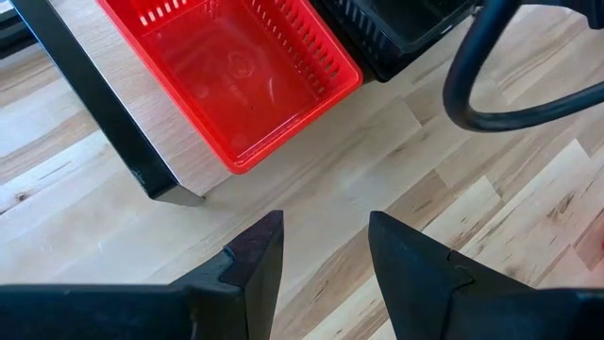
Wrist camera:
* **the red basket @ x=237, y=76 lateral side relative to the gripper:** left
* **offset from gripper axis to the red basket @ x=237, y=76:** 70 mm left; 44 mm up
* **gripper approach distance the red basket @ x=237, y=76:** 186 mm
